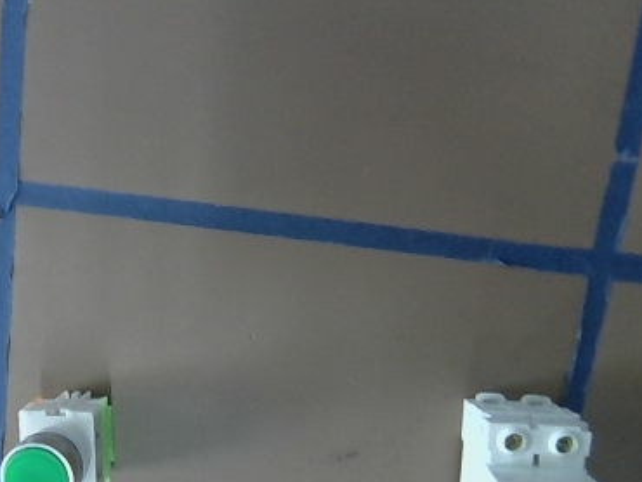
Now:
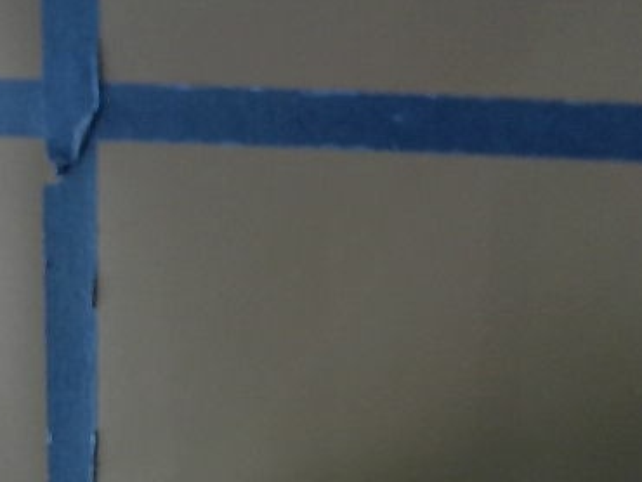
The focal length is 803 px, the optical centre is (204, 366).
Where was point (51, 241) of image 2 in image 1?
out of view
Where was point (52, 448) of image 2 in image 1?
out of view
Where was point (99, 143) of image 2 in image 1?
[17, 206]
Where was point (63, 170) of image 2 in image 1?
[1, 217]
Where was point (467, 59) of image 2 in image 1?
[173, 182]
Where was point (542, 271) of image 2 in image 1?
[208, 277]
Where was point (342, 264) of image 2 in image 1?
[121, 267]
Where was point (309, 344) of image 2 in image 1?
[106, 302]
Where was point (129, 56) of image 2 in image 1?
[31, 170]
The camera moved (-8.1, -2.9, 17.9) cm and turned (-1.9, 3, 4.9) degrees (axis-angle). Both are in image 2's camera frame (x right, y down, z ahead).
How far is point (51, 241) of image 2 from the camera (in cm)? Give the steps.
Same point in image 1: out of view, so can't triangulate
Depth ≈ 15.1 cm
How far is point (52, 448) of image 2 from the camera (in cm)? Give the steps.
Same point in image 1: out of view, so can't triangulate
Depth ≈ 16.2 cm
